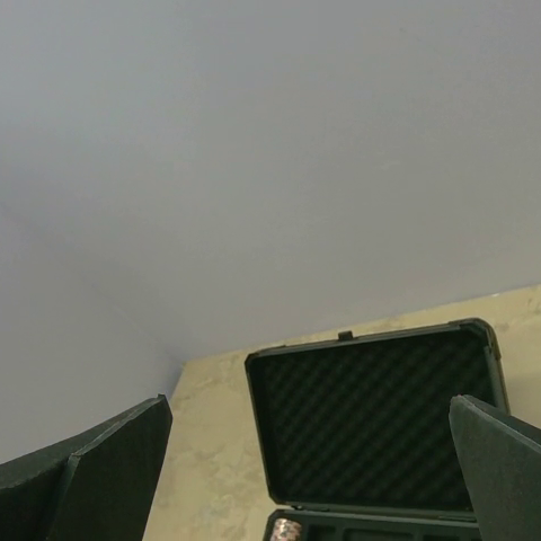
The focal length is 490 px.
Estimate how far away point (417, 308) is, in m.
0.859
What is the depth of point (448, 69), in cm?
57.7
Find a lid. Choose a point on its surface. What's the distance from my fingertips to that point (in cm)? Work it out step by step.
Where the fingertips would meet: pixel (309, 397), depth ~ 14.6 cm
Lid: pixel (349, 393), depth ~ 61.9 cm
Ahead = object depth - fingertip depth = 61.9 - 14.6 = 47.3 cm
Right of the fingertips ~ 4.3 cm
Down from the fingertips ~ 11.2 cm
Distance = sqrt(ahead**2 + right**2 + down**2) = sqrt(47.3**2 + 4.3**2 + 11.2**2) = 48.8 cm
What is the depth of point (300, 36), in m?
0.586
